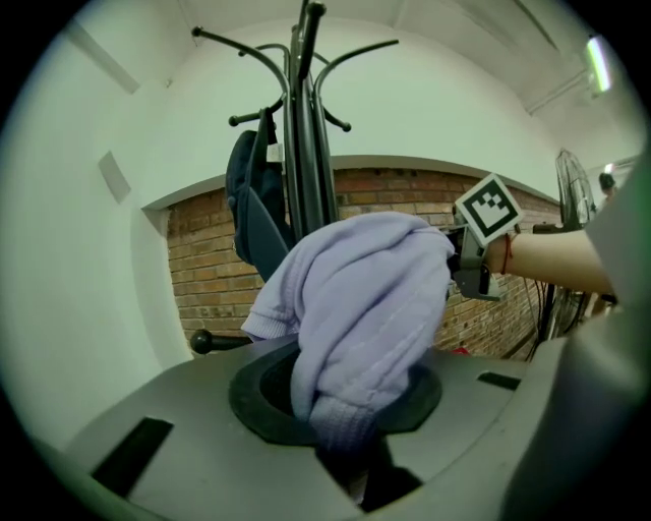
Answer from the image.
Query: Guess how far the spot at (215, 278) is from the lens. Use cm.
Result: about 56.8 cm
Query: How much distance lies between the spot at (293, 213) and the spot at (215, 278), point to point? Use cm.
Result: about 61.9 cm
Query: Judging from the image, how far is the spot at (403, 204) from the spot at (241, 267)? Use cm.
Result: about 72.7 cm
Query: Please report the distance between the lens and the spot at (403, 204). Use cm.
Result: about 60.2 cm
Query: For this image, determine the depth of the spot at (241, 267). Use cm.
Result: about 57.4 cm
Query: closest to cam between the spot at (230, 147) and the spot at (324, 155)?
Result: the spot at (324, 155)
